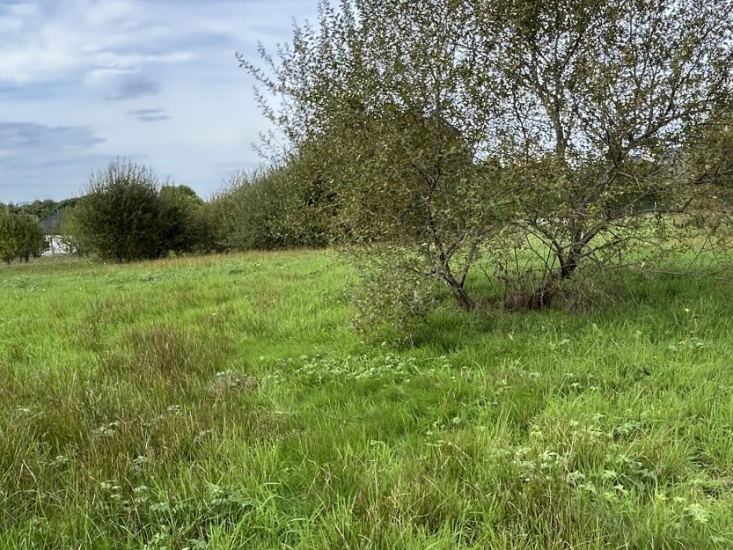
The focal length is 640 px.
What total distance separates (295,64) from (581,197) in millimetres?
4258

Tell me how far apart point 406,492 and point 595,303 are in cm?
583

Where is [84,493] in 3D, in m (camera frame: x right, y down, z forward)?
(-1.46, 1.19, 3.61)

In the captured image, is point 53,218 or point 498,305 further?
point 53,218

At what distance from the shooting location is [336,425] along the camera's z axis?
4558mm

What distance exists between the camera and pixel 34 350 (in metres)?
7.96

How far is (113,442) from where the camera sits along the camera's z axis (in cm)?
439

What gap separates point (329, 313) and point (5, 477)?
591 centimetres

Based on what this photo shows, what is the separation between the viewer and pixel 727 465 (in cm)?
340

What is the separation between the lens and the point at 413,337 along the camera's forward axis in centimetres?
734

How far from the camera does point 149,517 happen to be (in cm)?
341

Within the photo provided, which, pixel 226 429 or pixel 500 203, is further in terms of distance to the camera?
pixel 500 203

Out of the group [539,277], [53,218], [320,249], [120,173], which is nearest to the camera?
[539,277]

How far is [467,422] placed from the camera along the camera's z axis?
14.6 ft

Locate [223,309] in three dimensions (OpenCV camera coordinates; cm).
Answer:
(-215, 61, 1076)

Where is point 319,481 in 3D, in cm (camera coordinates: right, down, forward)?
(-22, 121, 368)

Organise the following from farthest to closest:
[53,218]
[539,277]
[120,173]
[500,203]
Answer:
[53,218]
[120,173]
[539,277]
[500,203]

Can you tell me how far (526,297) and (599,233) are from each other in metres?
1.30

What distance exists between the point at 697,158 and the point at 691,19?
5.68ft

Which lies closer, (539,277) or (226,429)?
(226,429)

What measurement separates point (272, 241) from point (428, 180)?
26.7m

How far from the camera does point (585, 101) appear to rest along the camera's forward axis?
7.77 metres

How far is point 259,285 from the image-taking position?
14.0 meters
